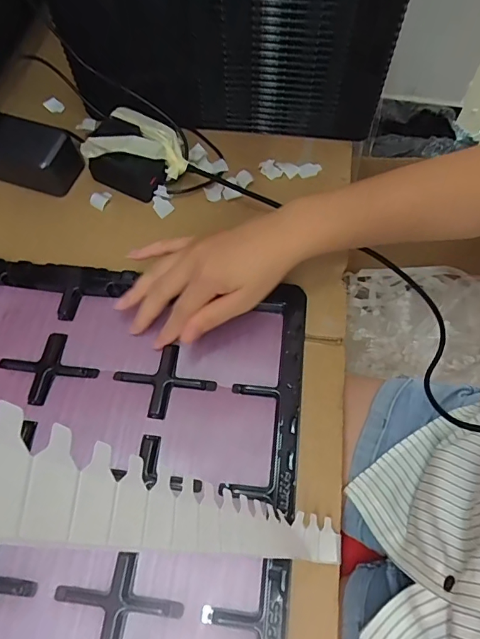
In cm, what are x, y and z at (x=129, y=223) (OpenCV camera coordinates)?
(-11.6, -10.1, 46.7)

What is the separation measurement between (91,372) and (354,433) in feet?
0.942

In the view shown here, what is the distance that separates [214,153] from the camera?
19.76 inches

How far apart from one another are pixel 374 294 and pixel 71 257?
33.67 inches

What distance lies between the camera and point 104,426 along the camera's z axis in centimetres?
36.9

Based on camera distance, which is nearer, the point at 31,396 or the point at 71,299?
the point at 31,396

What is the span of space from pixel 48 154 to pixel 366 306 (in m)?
0.855

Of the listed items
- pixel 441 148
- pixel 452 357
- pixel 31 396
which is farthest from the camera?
pixel 441 148

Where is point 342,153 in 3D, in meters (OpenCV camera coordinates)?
(0.117, -0.190, 0.508)

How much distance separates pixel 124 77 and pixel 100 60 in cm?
2.7

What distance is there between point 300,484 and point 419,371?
0.664m

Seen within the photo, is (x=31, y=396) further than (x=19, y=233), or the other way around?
(x=19, y=233)

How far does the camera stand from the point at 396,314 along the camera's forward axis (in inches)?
41.93

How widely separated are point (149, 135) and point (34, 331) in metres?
0.225

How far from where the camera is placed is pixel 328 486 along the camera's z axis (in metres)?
0.349

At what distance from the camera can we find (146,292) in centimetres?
38.7

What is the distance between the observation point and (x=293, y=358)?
0.384m

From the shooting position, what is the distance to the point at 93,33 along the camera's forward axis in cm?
43.9

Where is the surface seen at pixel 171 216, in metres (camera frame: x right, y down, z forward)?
(-0.073, -0.109, 0.471)

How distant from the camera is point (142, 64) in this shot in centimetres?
46.1

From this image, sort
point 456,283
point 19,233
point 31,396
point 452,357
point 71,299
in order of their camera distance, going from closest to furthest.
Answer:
point 31,396 → point 71,299 → point 19,233 → point 452,357 → point 456,283

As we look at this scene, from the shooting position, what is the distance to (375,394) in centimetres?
52.3

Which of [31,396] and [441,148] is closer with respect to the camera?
[31,396]
